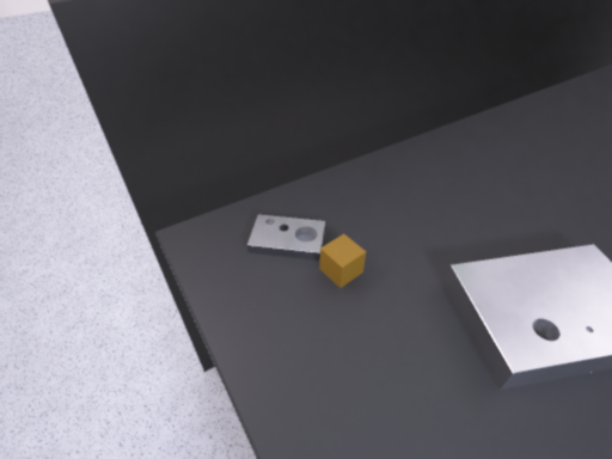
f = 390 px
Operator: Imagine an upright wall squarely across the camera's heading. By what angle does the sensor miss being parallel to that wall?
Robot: 45°
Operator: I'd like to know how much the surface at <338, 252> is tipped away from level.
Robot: 0°
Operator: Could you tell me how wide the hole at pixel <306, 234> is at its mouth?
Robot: 2.6 centimetres
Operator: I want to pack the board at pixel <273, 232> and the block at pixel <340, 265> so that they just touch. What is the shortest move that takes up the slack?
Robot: 0.9 centimetres
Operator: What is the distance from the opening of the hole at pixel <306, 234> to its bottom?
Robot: 1.2 centimetres
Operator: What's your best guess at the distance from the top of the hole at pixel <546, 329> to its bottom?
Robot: 1.9 centimetres
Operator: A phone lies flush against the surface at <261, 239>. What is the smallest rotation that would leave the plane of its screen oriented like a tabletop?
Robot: 1°
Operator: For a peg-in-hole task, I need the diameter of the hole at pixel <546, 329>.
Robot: 2.3 centimetres
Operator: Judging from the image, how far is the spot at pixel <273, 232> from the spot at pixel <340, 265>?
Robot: 10.2 centimetres
